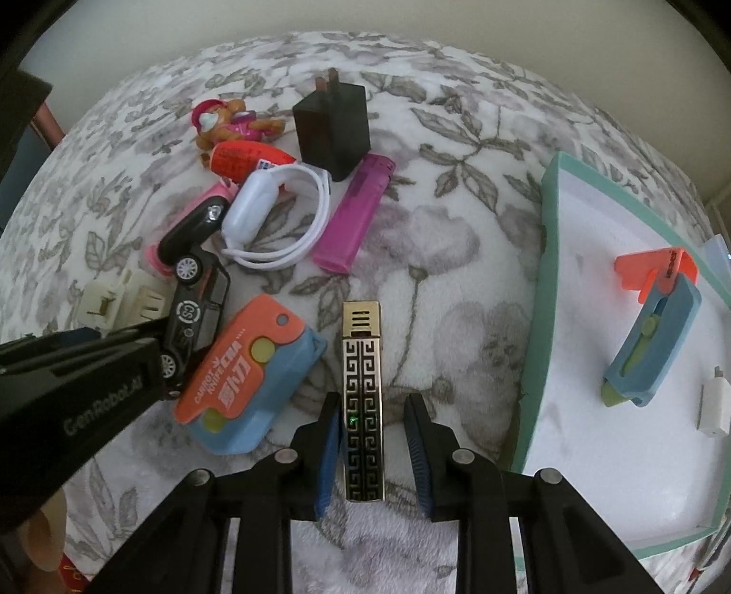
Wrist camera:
Input: Looking at this photo, would you say pixel [443, 418] is nearer to the camera than pixel [504, 271]? Format: JSON
Output: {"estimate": true}
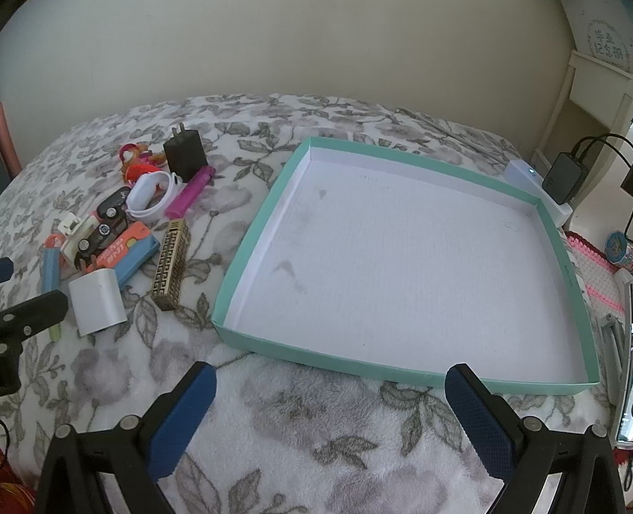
Input: Looking at this photo, would you say pixel [167, 104] is nearer to the camera than pixel [528, 392]? Format: JSON
Output: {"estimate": false}
